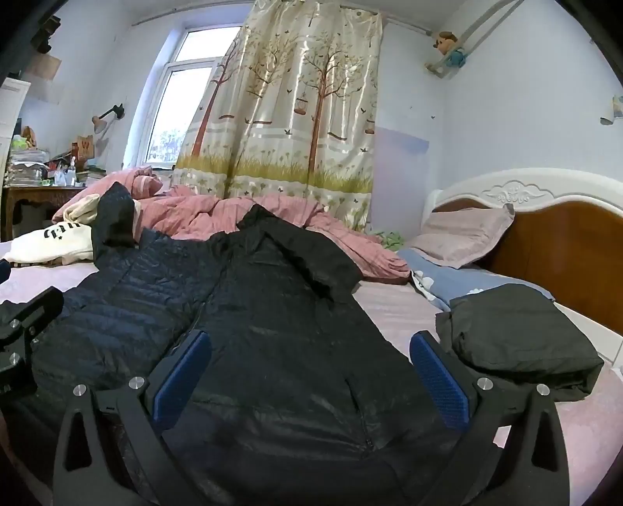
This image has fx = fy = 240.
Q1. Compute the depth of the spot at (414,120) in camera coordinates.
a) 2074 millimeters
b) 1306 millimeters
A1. b

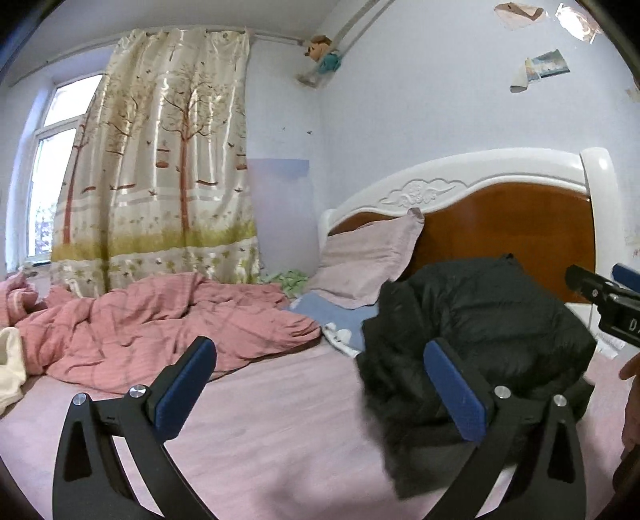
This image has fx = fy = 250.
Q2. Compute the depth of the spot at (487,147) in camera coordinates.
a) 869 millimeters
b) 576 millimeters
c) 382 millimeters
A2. b

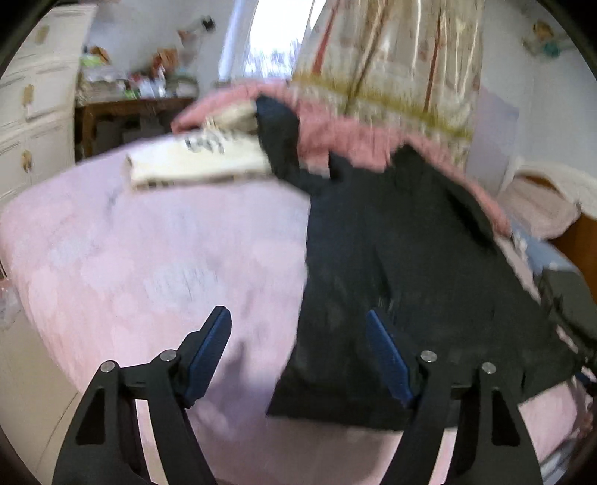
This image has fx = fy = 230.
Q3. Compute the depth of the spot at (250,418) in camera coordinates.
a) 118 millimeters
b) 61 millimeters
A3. a

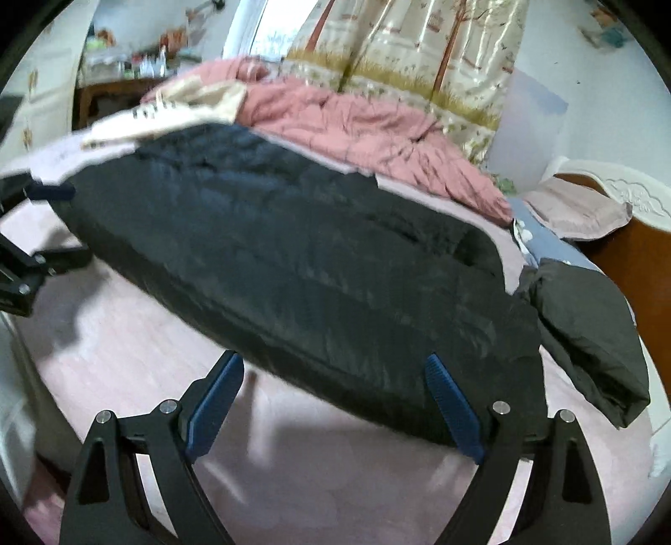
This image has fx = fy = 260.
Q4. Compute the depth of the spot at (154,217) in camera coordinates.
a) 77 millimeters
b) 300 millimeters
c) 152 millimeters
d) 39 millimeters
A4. c

